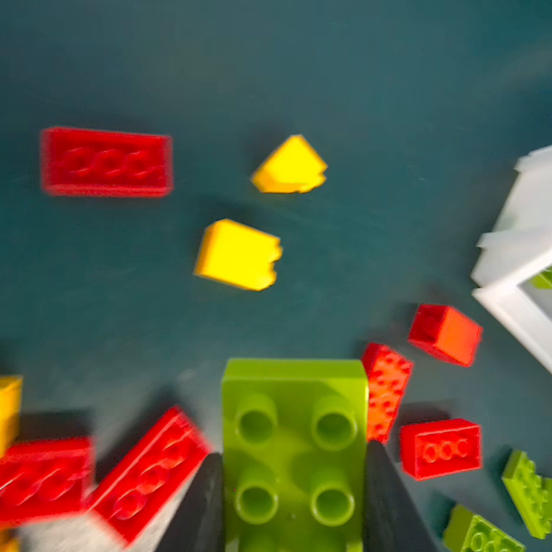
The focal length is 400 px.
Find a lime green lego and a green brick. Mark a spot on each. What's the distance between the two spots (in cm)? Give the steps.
Lime green lego: pixel (294, 406), depth ≈ 8.4 cm
Green brick: pixel (519, 477), depth ≈ 34.6 cm
Gap in the image plane ≈ 26.1 cm
Depth gap = 34.6 − 8.4 = 26.2 cm
Straight-line distance = √(gap in the image plane² + depth gap²) = √(26.1² + 26.2²) = 37.0 cm
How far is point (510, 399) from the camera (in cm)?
36.9
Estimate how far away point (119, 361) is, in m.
0.25
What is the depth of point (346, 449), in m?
0.08
